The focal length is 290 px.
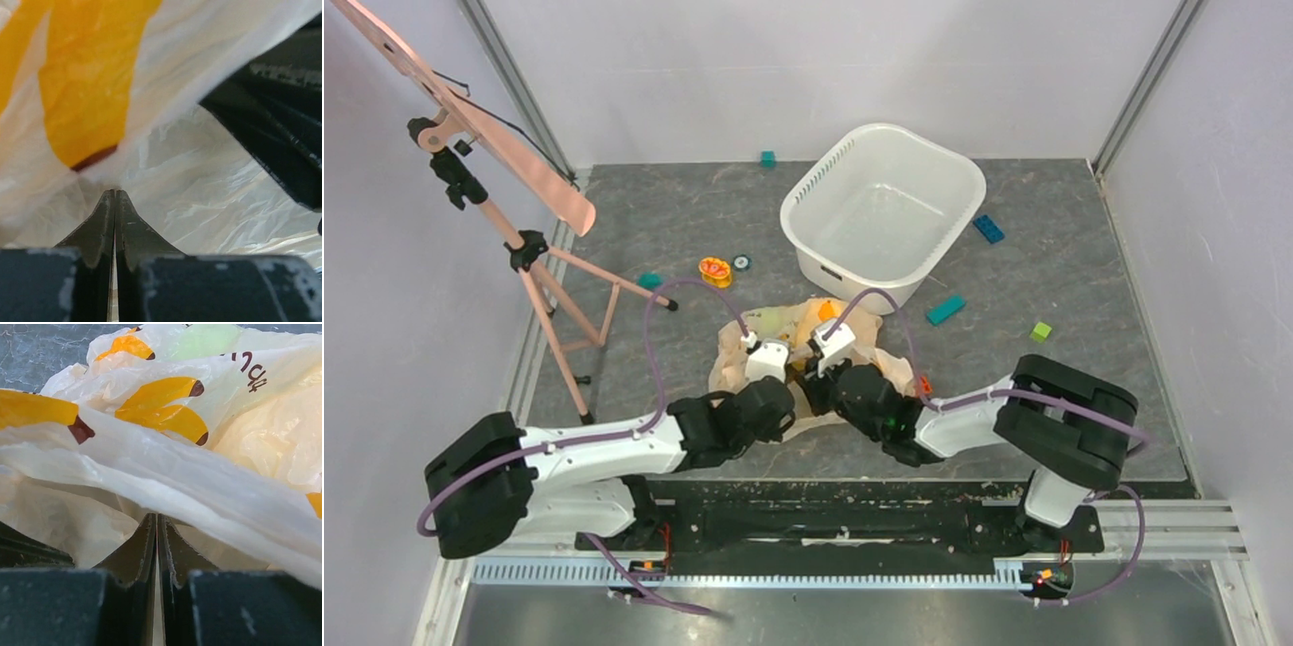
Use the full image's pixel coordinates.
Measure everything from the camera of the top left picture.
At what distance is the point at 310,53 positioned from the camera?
0.070m

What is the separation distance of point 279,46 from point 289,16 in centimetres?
1.3

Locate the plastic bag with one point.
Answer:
(32, 101)

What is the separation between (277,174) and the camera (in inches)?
4.35

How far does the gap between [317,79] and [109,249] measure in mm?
63

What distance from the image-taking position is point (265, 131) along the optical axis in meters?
0.111

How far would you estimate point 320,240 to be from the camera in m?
0.207

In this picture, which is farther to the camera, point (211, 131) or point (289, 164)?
point (211, 131)

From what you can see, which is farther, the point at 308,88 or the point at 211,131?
the point at 211,131

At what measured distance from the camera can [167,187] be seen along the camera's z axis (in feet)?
0.551

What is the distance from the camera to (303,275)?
0.034 meters

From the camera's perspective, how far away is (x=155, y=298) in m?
0.031

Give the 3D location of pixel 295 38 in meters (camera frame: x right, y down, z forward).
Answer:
(0.032, -0.030, 0.075)

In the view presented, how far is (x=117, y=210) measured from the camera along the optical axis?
0.116m

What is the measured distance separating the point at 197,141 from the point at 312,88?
98 mm

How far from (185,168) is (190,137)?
18mm

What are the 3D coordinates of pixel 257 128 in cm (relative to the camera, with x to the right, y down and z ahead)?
(3.5, -1.2, 11.2)

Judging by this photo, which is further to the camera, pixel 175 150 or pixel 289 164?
pixel 175 150
